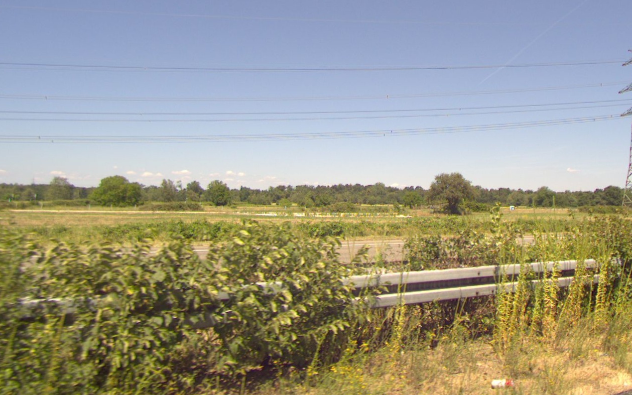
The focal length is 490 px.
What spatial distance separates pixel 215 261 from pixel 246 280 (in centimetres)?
35

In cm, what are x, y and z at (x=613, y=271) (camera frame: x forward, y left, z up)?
(574, -370, -88)

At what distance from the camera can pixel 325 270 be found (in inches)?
159

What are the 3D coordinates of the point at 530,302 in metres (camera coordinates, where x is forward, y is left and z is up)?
(5.34, -2.43, -1.14)

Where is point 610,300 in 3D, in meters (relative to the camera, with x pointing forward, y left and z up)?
(5.59, -3.56, -1.19)

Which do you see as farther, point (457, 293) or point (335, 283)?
point (457, 293)

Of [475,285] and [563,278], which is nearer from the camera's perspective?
[475,285]

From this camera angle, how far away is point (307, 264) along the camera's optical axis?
411 centimetres

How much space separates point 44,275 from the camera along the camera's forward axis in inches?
149

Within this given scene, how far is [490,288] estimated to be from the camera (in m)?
4.99

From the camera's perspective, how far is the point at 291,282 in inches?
158

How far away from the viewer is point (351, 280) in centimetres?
395

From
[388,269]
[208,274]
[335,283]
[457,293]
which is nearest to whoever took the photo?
[208,274]

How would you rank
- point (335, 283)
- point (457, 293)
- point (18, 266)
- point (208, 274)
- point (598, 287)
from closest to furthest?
point (18, 266) → point (208, 274) → point (335, 283) → point (457, 293) → point (598, 287)

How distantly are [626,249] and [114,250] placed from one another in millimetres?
5480

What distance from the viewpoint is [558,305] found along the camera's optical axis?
5419 millimetres

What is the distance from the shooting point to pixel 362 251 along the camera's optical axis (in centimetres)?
497

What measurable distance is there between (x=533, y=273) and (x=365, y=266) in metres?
2.24

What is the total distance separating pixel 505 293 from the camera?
514cm

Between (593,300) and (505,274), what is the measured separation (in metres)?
2.57

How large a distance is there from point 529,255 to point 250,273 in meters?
3.41

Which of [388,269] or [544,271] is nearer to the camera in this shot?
[388,269]

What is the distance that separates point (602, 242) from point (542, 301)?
6.08 feet
